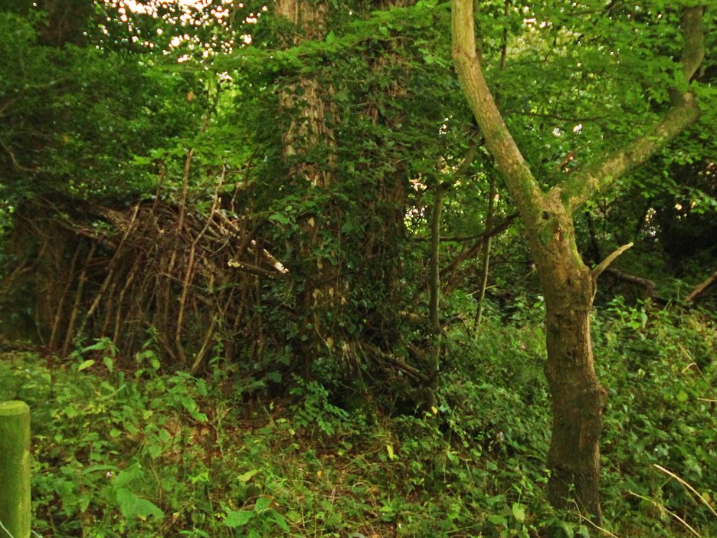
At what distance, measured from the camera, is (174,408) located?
541 centimetres

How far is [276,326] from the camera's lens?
6.72 meters

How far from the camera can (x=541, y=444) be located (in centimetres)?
647

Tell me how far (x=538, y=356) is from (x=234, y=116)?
4.40 m

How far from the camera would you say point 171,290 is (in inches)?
260

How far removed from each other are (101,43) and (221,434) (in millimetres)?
6102

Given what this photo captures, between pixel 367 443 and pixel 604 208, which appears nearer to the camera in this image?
pixel 367 443

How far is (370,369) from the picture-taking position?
22.4 feet

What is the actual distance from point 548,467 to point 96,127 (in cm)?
545

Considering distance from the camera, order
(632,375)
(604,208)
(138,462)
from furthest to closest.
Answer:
(604,208)
(632,375)
(138,462)

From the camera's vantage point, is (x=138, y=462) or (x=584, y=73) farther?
(x=584, y=73)

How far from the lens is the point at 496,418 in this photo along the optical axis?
22.2 feet

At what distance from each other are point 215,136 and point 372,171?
5.27 ft

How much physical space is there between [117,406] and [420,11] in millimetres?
3766

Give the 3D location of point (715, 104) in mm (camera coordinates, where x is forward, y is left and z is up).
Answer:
(5472, -2784, 1290)

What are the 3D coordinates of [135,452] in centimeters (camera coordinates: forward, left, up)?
(457, 141, -115)

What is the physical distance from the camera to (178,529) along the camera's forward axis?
4.01 meters

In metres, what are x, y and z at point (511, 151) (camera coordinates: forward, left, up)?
(4.89, -1.06, 0.83)

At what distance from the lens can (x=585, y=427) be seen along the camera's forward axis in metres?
4.94

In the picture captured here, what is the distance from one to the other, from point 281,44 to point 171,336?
113 inches

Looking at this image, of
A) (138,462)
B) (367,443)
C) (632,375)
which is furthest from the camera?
(632,375)

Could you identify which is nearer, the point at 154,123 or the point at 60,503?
the point at 60,503

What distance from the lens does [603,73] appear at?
6160 millimetres
